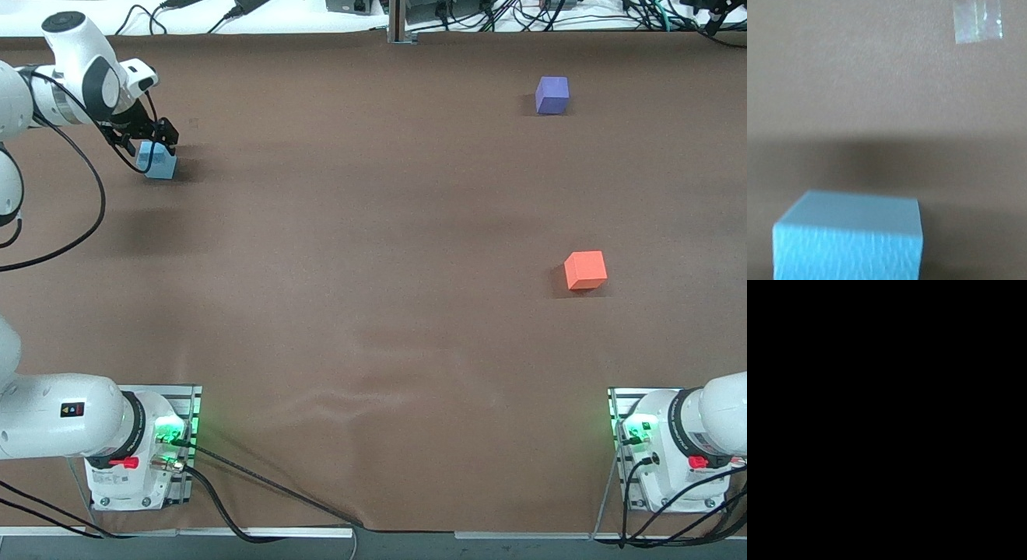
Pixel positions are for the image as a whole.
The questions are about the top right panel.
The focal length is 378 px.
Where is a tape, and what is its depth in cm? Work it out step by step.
Position in the image: (976, 12)
Opposite edges: (953, 12), (1001, 8)
Size in the image = √((1001 − 953)² + (12 − 8)²) = 48 px
True size ≈ 2.5 cm
Distance from the camera = focal length × true size / size in the image = 378 × 2.5 / 48 = 19.7 cm
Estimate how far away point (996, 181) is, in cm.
20.5
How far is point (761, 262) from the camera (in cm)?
21.4
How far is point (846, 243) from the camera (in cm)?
14.3
